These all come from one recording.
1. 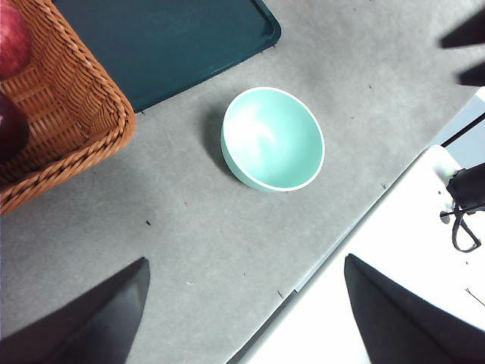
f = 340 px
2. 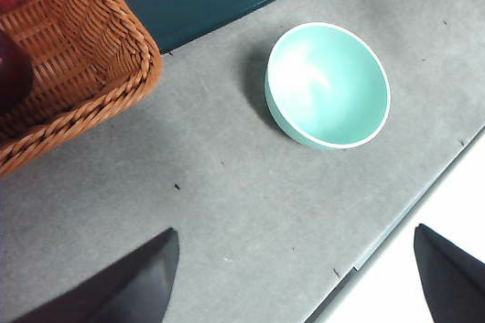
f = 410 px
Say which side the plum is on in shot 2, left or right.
Left.
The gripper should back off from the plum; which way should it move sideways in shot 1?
Right.
